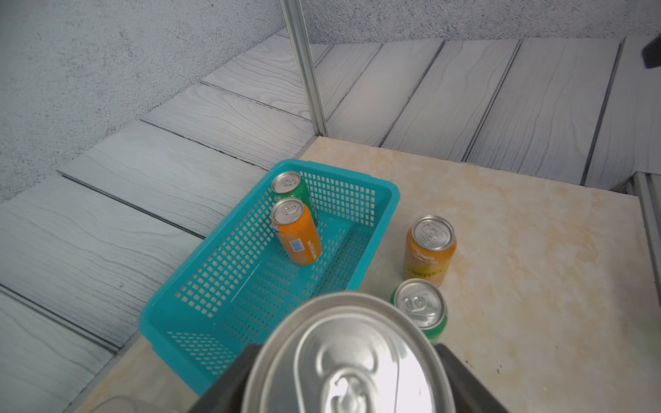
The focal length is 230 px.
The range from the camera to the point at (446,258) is 0.294 metres.
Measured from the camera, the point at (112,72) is 0.325 metres away.
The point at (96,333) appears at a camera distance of 0.369 metres.
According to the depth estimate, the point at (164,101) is 0.384 metres from the camera.
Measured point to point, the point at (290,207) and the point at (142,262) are 0.283 metres apart.
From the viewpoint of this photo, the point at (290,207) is 0.360 metres away.
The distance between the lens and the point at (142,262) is 0.399 metres.
